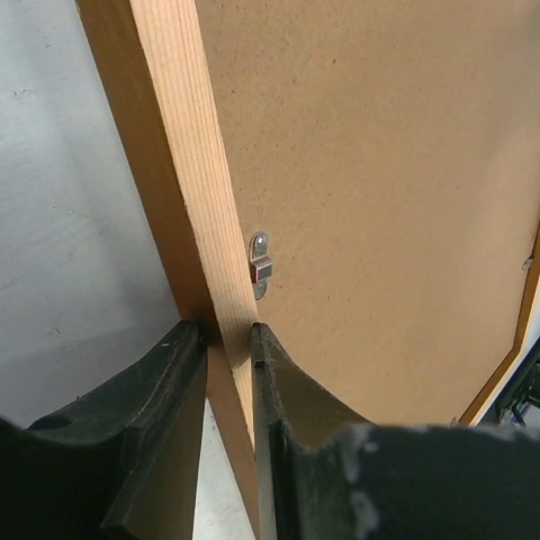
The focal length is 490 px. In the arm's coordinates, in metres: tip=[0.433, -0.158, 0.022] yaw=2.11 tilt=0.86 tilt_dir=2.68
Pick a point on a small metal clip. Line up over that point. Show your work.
Small metal clip: pixel (262, 267)
Going straight down, the gripper lands at: (224, 331)
Offset right in the picture ≈ 0.023 m
Offset up in the picture ≈ 0.012 m
Picture right, in the arm's axes = (cos(yaw), sin(yaw)) = (cos(2.11), sin(2.11)) = (-0.513, 0.858)
Picture up, in the arm's axes = (-sin(yaw), cos(yaw)) = (-0.858, -0.513)
Move = offset right * picture right + offset up * picture up = 0.023 * (-0.513, 0.858) + 0.012 * (-0.858, -0.513) = (-0.022, 0.014) m
New position = tip + move = (0.433, -0.158) + (-0.022, 0.014) = (0.411, -0.144) m
Distance to move = sqrt((-0.022)^2 + 0.014^2) = 0.026 m
Lined up to begin with (within 0.02 m)? 0.026 >= 0.02, so no
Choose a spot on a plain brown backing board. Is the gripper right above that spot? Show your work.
Plain brown backing board: pixel (392, 100)
Going straight down, the gripper lands at: (224, 331)
Offset right in the picture ≈ 0.096 m
Offset up in the picture ≈ 0.059 m
Picture right, in the arm's axes = (cos(yaw), sin(yaw)) = (cos(2.11), sin(2.11)) = (-0.513, 0.858)
Picture up, in the arm's axes = (-sin(yaw), cos(yaw)) = (-0.858, -0.513)
Move = offset right * picture right + offset up * picture up = 0.096 * (-0.513, 0.858) + 0.059 * (-0.858, -0.513) = (-0.100, 0.052) m
New position = tip + move = (0.433, -0.158) + (-0.100, 0.052) = (0.333, -0.106) m
Distance to move = sqrt((-0.100)^2 + 0.052^2) = 0.113 m
Lined up (within 0.02 m)? 0.113 >= 0.02, so no
